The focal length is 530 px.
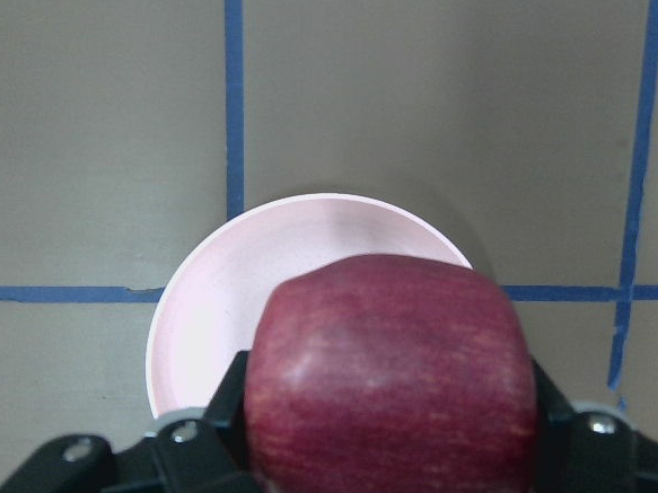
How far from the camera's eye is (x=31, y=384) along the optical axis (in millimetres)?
320

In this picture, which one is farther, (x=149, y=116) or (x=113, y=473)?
(x=149, y=116)

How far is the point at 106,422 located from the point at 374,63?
26.7 cm

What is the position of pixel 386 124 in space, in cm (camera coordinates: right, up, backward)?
(3.3, 7.0, -30.4)

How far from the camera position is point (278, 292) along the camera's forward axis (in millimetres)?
141

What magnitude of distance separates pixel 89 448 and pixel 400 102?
0.249 metres

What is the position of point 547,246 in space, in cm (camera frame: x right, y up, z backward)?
(13.3, 0.0, -31.8)

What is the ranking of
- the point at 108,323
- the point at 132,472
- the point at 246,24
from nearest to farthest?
the point at 132,472 < the point at 246,24 < the point at 108,323

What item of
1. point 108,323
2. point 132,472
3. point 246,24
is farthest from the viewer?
point 108,323

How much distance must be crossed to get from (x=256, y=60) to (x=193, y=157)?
6.5cm

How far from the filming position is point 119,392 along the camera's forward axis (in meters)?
0.323

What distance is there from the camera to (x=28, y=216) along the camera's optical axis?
30.5 centimetres

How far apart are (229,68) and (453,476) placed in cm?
25.1

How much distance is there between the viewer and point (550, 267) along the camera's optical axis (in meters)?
0.320

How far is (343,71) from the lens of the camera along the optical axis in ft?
0.980

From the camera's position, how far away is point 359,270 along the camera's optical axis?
5.40 inches

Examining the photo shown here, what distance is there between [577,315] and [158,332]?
251 millimetres

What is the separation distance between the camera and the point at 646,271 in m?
0.323

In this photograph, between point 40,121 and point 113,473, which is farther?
point 40,121

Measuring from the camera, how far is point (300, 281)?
0.464ft

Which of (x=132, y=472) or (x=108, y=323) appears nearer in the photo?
(x=132, y=472)

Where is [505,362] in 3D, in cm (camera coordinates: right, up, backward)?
(4.0, -2.6, -11.8)

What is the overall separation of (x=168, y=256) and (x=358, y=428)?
0.743 feet
